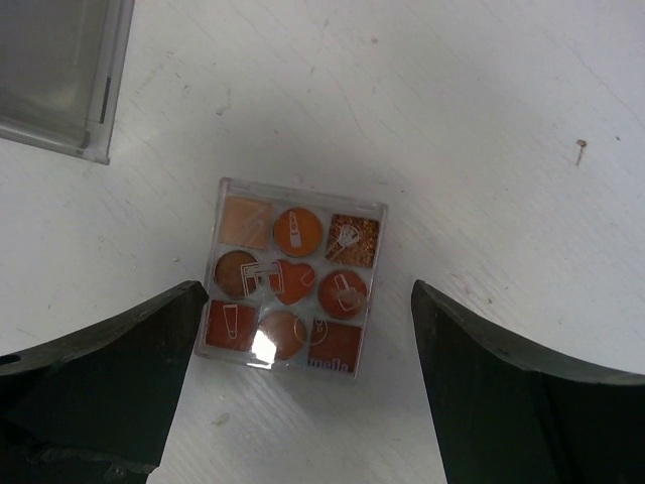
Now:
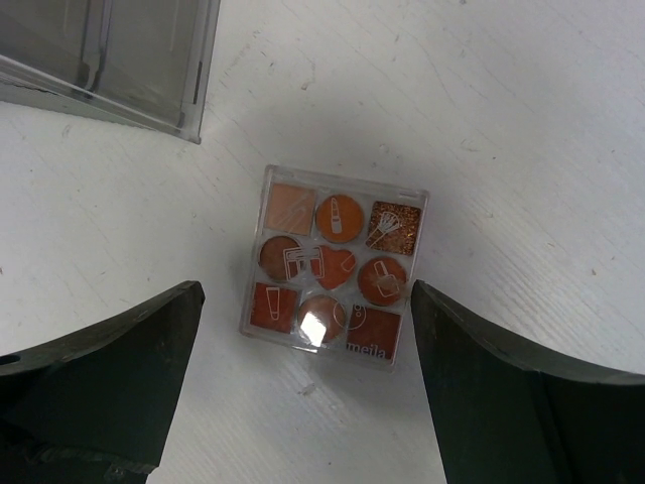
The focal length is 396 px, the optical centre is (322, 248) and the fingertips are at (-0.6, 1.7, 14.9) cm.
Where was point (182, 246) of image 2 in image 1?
[89, 272]
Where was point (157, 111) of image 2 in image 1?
[58, 129]
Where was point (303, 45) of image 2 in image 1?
[219, 70]
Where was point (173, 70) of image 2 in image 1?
[76, 86]
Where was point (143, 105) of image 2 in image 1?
[41, 123]
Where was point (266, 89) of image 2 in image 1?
[180, 111]
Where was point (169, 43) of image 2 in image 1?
[73, 56]
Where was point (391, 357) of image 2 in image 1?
[353, 371]
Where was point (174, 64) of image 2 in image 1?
[77, 80]
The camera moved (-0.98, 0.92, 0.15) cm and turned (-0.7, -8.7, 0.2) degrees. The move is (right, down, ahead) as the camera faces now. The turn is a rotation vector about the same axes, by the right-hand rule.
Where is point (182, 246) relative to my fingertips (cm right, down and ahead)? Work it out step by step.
Same point in image 1: (89, 272)
Lens distortion: small
Corrected for the turn = (89, 272) rotated by (0.7, 8.7, -0.2) degrees = (164, 266)
Disparity in y = 266 - 246 = 20 px
Pixels from centre = 266 - 248 = 18 px
Depth = (focal length · move down - pixels from centre · move ahead) / disparity = (396 · 0.92 - 18 · 0.15) / 20 = (364.32 - 2.7) / 20 = 361.62 / 20 = 18.1 cm
Right of the camera = (x - centre x) · depth / focal length = (182 - 322) · 18.1 / 396 = -6.4 cm
Down from the camera = (y - centre y) · depth / focal length = (246 - 248) · 18.1 / 396 = -0.1 cm
From the fingertips = (right, down, depth) - fingertips = (-6.4, -0.1, 18.1) - (-0.6, 1.7, 14.9) = (-5.8, -1.8, 3.2) cm
Between the fingers? no
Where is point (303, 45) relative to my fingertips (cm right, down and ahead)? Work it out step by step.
Same point in image 1: (219, 70)
Lens distortion: small
Corrected for the turn = (219, 70) rotated by (0.7, 8.7, -0.2) degrees = (280, 69)
Disparity in y = 69 - 45 = 24 px
Pixels from centre = 69 - 248 = -179 px
Depth = (focal length · move down - pixels from centre · move ahead) / disparity = (396 · 0.92 - (-179) · 0.15) / 24 = (364.32 - (-26.85)) / 24 = 391.17 / 24 = 16.3 cm
Right of the camera = (x - centre x) · depth / focal length = (303 - 322) · 16.3 / 396 = -0.8 cm
Down from the camera = (y - centre y) · depth / focal length = (45 - 248) · 16.3 / 396 = -8.4 cm
From the fingertips = (right, down, depth) - fingertips = (-0.8, -8.4, 16.3) - (-0.6, 1.7, 14.9) = (-0.2, -10.1, 1.4) cm
Between the fingers? no
